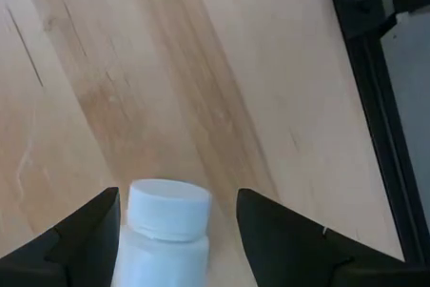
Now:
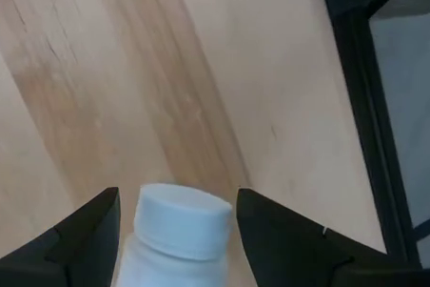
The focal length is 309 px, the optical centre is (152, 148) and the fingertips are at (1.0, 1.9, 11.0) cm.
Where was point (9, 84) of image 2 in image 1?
[75, 105]
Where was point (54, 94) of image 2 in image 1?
[110, 113]
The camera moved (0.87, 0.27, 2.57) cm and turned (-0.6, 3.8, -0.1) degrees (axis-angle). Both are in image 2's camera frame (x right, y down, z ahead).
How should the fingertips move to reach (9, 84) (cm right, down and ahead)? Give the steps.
In image 1: (75, 105)
Lens distortion: small
With the camera's turn undone = (75, 105) rotated by (0.6, -3.8, 0.1) degrees = (53, 101)
Shift in x = 53 − 9 = 44 px
Pixels from centre = 53 − 152 = -99 px
Depth = (focal length × move right − pixels from centre × move ahead) ÷ shift = (309 × 0.87 − (-99) × 2.57) ÷ 44 = (268.83 − (-254.43)) ÷ 44 = 523.26 ÷ 44 = 11.9 cm
Right of the camera = (x − centre x) × depth ÷ focal length = (9 − 152) × 11.9 ÷ 309 = -5.5 cm
Down from the camera = (y − centre y) × depth ÷ focal length = (84 − 148) × 11.9 ÷ 309 = -2.5 cm
Offset = (right, down, depth) − fingertips = (-5.5, -2.5, 11.9) − (1.0, 1.9, 11.0) = (-6.5, -4.4, 0.9) cm
Is that point where the fingertips would close? no
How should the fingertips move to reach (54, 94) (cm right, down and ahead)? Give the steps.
In image 1: (110, 113)
Lens distortion: small
With the camera's turn undone = (110, 113) rotated by (0.6, -3.8, 0.1) degrees = (89, 109)
Shift in x = 89 − 54 = 35 px
Pixels from centre = 89 − 152 = -63 px
Depth = (focal length × move right − pixels from centre × move ahead) ÷ shift = (309 × 0.87 − (-63) × 2.57) ÷ 35 = (268.83 − (-161.91)) ÷ 35 = 430.74 ÷ 35 = 12.3 cm
Right of the camera = (x − centre x) × depth ÷ focal length = (54 − 152) × 12.3 ÷ 309 = -3.9 cm
Down from the camera = (y − centre y) × depth ÷ focal length = (94 − 148) × 12.3 ÷ 309 = -2.1 cm
Offset = (right, down, depth) − fingertips = (-3.9, -2.1, 12.3) − (1.0, 1.9, 11.0) = (-4.9, -4.0, 1.3) cm
Is that point where the fingertips would close? no
